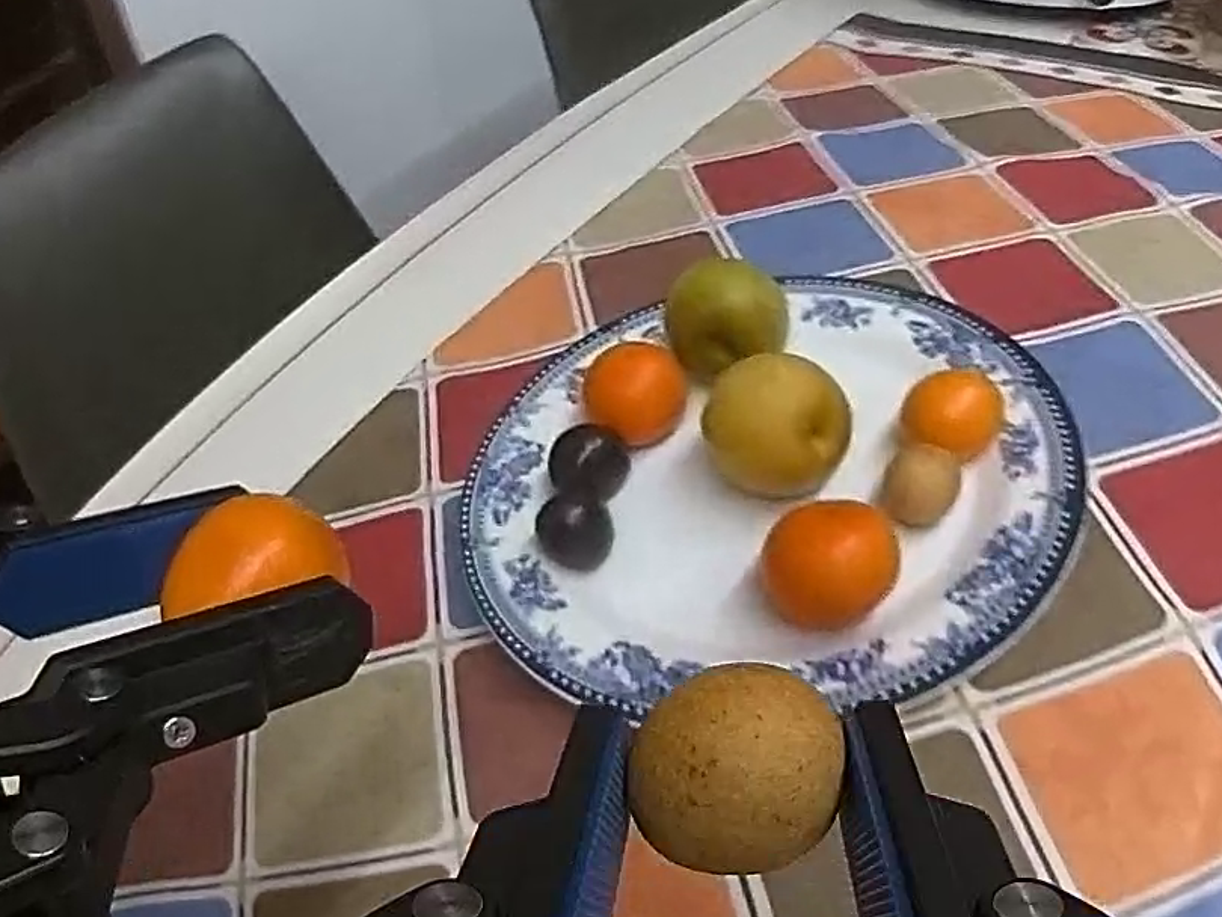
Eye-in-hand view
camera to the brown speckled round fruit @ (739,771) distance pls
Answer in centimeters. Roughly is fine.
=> The camera is 10 cm from the brown speckled round fruit @ (739,771).
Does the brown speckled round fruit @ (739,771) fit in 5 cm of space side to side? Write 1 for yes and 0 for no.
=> 1
